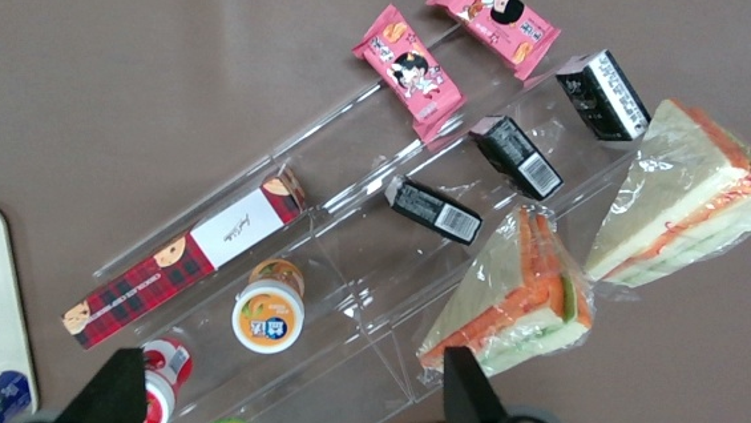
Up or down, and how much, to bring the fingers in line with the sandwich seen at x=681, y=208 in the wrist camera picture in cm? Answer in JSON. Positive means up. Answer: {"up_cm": 1.0}
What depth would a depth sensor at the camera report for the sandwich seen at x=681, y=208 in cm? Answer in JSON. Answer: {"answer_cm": 33.0}
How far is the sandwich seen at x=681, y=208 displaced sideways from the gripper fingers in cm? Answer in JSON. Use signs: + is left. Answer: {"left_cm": -23.6}
